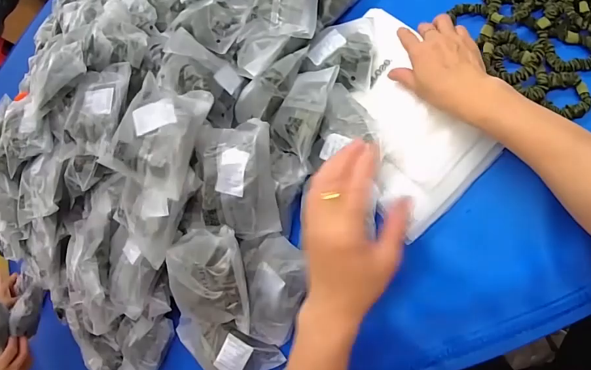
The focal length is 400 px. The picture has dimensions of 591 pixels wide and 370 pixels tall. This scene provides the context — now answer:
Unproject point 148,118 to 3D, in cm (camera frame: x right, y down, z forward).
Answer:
(-16.4, -6.9, 41.8)

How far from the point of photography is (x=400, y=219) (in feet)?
1.05

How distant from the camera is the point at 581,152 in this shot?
0.25 m

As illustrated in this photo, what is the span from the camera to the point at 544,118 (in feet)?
0.94

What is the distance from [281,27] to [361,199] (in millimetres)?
262

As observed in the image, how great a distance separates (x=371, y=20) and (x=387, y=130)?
15.0 cm

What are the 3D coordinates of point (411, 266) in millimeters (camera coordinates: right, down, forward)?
(120, 87, 408)

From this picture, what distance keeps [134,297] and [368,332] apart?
0.942ft

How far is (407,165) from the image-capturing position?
16.73 inches

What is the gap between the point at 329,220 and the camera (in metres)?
0.31

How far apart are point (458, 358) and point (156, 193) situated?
0.36 metres

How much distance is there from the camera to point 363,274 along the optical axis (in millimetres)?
308

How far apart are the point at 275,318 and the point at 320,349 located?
0.363 feet

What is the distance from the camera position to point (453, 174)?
39.6 centimetres

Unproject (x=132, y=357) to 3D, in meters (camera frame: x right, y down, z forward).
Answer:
(-0.252, 0.252, 0.524)

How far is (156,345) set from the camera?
0.53 metres

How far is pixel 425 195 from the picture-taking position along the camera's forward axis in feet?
1.34
